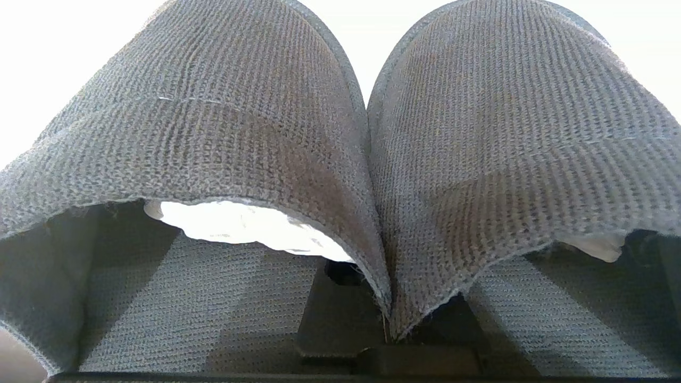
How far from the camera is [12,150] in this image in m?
0.47

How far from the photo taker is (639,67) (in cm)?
42.5

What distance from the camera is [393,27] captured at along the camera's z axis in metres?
0.41

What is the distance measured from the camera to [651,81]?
1.405 ft
